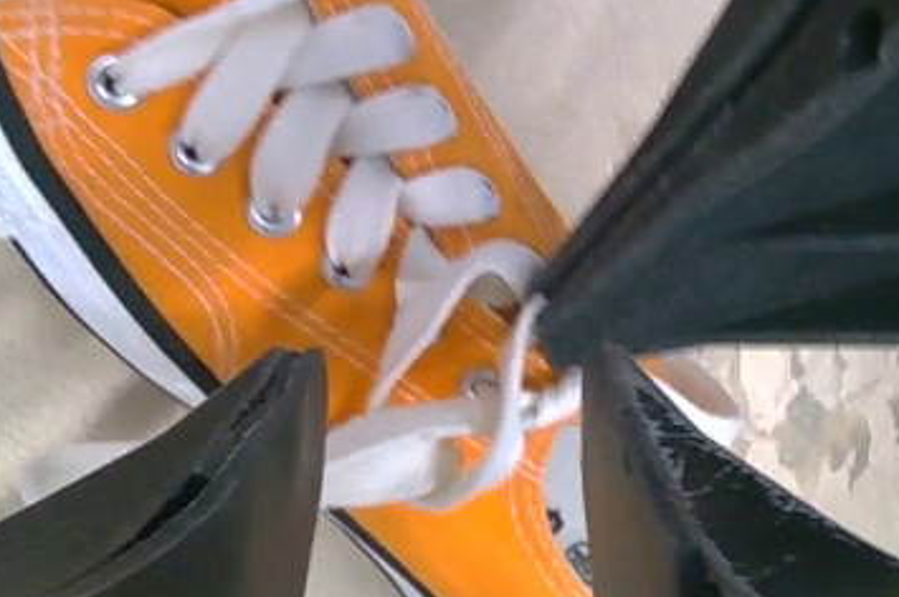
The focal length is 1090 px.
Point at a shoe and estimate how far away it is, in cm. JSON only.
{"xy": [219, 137], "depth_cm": 18.1}
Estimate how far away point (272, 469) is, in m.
0.105
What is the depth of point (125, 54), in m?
0.173
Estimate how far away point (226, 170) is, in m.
0.187
